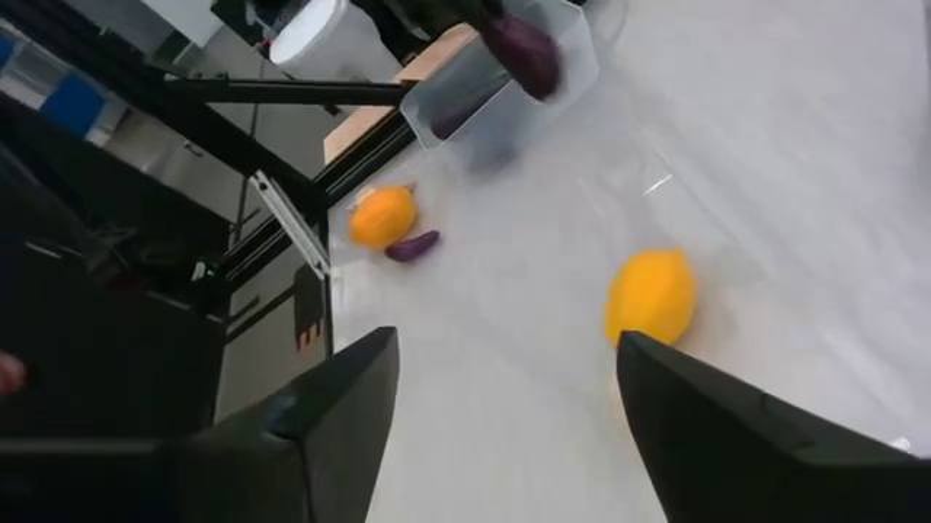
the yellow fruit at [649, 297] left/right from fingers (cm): right 9.5
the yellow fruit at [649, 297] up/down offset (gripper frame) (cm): down 5.9
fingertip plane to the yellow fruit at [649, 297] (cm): 15.6
